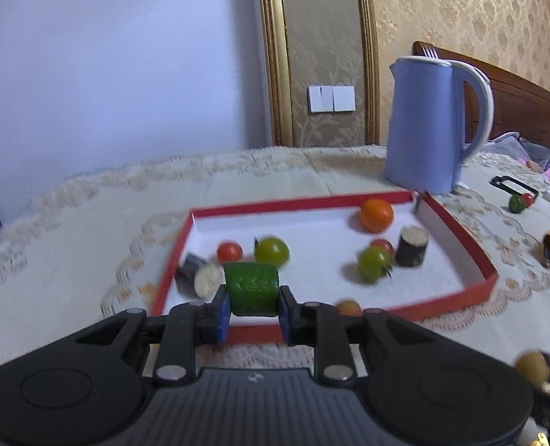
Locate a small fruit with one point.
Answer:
(349, 308)

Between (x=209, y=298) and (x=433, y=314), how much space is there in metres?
0.209

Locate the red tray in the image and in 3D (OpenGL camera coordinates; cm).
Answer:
(465, 233), at (21.9, -1.2, -27.3)

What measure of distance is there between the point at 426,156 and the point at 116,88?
927mm

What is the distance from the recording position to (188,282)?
24.9 cm

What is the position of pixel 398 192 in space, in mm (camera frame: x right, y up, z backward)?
(171, 42, -366)

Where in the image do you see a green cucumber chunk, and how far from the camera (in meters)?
(252,289), 0.130 meters

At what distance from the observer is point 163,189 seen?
19.90 inches

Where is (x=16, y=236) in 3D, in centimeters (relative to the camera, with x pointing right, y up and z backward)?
(-50.3, -2.6, -38.7)

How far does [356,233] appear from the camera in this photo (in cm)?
34.3

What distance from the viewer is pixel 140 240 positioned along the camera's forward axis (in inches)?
14.09

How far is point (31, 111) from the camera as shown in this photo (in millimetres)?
693

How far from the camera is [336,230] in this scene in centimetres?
34.9

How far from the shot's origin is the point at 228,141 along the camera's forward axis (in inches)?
38.17

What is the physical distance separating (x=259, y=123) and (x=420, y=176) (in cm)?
66.8

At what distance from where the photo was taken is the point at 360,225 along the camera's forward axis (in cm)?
35.7

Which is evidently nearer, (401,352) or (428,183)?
(401,352)

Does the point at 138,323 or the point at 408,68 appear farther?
the point at 408,68

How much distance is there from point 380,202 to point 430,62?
254mm
